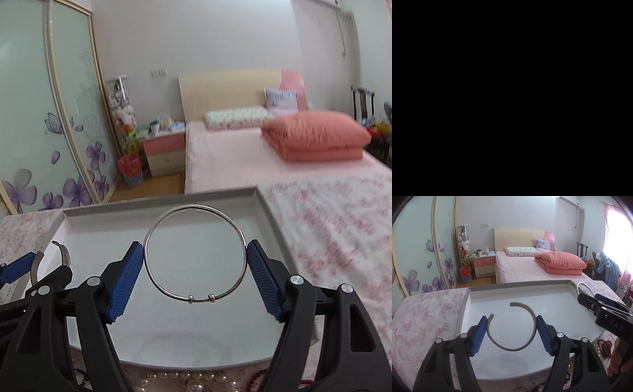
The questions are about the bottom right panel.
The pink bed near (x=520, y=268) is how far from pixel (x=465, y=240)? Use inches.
52.0
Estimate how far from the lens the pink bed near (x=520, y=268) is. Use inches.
46.2
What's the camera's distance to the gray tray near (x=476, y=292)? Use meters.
0.232
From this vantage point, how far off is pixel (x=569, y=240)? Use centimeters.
202.7
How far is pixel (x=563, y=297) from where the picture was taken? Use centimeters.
24.8
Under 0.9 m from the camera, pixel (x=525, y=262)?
nope
